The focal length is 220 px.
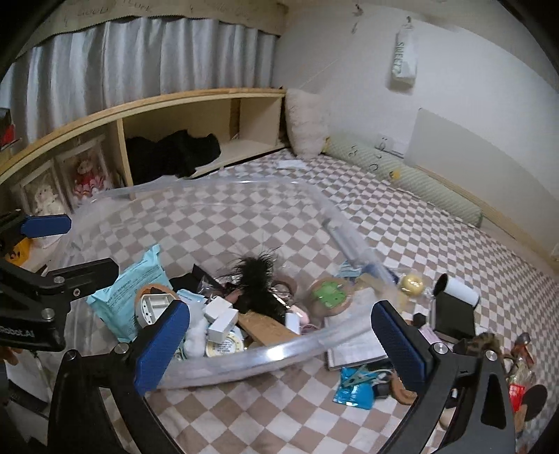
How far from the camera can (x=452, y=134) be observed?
0.691m

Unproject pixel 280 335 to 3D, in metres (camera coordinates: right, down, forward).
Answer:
(0.000, 0.112, 0.238)

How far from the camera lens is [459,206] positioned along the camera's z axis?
73.6cm

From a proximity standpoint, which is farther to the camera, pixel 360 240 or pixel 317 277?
pixel 317 277

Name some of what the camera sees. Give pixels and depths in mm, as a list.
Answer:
- notebook (353, 349): 299 mm
- round green-print disc (328, 292): 407 mm
- teal wipes pack (132, 297): 248 mm
- black stand (454, 314): 327 mm
- white cylinder (457, 290): 367 mm
- blue packet (353, 389): 258 mm

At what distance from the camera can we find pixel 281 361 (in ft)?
0.462

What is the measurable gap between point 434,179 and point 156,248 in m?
1.114

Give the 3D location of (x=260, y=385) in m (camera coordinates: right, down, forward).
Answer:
(-0.031, 0.217, 0.268)

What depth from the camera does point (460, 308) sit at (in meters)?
0.336

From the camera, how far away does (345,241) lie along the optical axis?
0.284m

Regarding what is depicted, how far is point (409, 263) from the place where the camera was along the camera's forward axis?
504 mm

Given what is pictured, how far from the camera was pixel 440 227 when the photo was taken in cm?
67.3

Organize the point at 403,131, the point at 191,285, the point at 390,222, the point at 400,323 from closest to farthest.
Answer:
the point at 400,323 < the point at 191,285 < the point at 390,222 < the point at 403,131

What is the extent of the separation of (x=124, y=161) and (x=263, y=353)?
57.4cm

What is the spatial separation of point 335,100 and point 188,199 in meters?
1.061

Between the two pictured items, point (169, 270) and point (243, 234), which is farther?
point (243, 234)

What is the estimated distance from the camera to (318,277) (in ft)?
1.487

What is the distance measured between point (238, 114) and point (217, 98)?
1.429 ft
